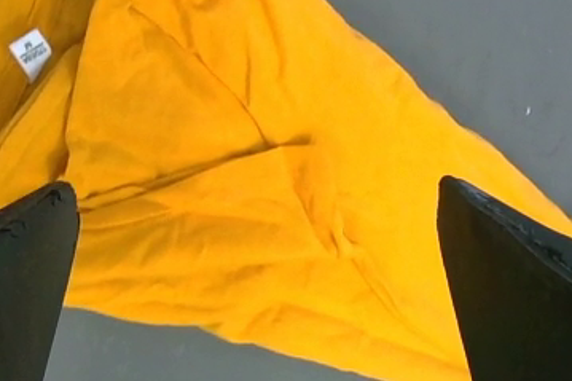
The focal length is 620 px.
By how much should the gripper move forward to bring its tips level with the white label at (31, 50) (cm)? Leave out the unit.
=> 9.7
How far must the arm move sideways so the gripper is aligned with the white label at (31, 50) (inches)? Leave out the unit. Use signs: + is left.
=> +3.5
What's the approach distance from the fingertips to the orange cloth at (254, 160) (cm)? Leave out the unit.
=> 9.4
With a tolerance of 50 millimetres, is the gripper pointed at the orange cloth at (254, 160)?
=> no
